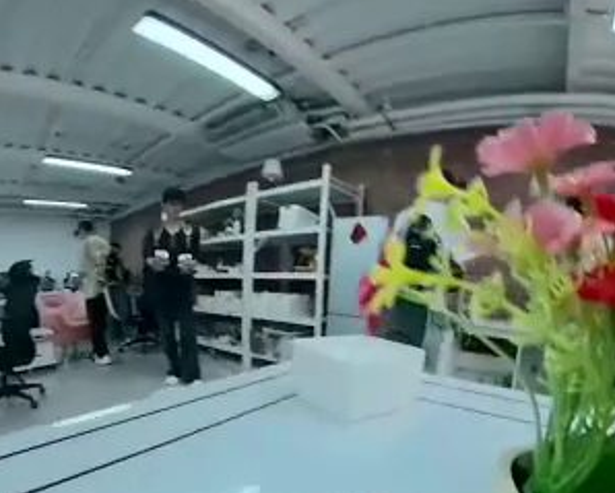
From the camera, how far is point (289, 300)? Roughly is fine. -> Approximately 3.1 m
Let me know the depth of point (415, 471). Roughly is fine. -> Approximately 0.2 m
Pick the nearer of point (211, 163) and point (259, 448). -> Point (259, 448)
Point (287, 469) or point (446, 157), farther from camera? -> Point (446, 157)
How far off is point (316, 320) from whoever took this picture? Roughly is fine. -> Approximately 2.9 m
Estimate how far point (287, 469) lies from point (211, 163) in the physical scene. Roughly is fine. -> Approximately 5.4 m
